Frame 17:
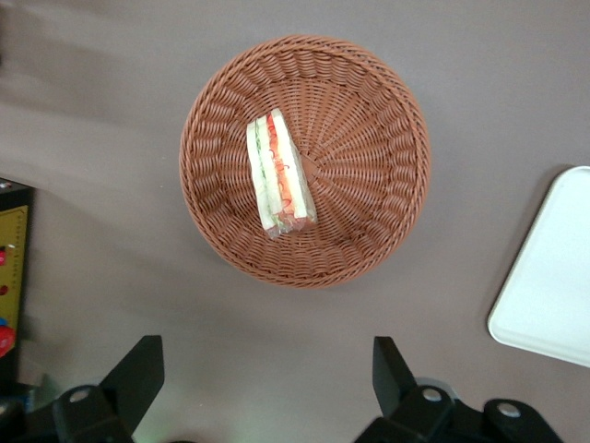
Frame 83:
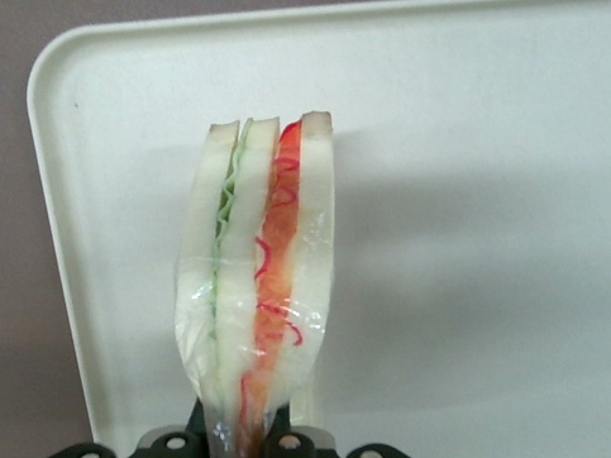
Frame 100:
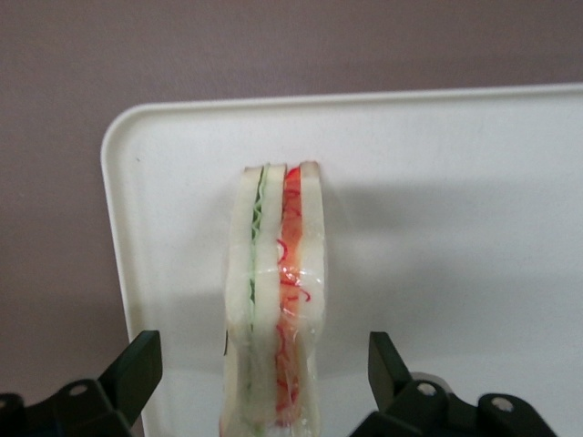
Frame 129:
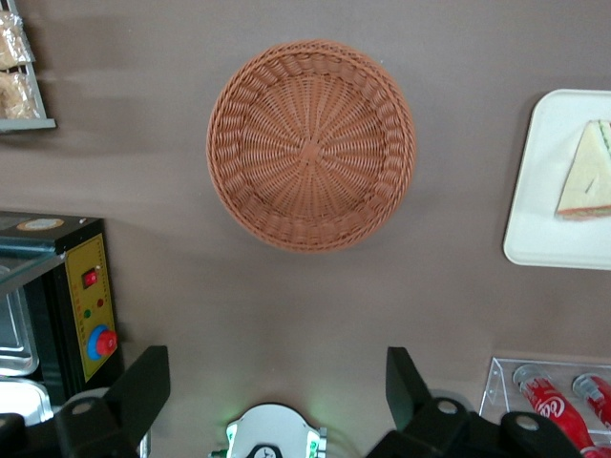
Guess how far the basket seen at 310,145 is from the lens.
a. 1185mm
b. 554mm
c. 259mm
b. 554mm
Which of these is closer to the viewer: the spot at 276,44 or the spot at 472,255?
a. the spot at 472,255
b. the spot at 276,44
b. the spot at 276,44
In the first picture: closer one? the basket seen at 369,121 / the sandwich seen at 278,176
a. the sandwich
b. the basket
a. the sandwich
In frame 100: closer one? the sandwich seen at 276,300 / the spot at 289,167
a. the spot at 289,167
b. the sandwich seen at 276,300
b. the sandwich seen at 276,300
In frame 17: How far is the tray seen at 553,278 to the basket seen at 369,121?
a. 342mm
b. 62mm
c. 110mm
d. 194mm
a. 342mm
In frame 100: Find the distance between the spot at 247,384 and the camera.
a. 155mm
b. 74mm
a. 155mm
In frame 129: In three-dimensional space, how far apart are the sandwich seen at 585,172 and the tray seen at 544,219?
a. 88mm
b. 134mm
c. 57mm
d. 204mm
a. 88mm
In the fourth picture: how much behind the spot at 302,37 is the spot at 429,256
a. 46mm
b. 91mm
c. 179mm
b. 91mm
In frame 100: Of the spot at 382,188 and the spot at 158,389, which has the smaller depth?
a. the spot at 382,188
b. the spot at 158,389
a. the spot at 382,188
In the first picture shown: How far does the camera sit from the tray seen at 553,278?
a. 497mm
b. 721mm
a. 497mm
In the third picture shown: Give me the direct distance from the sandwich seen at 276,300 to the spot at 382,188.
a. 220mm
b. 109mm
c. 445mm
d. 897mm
b. 109mm
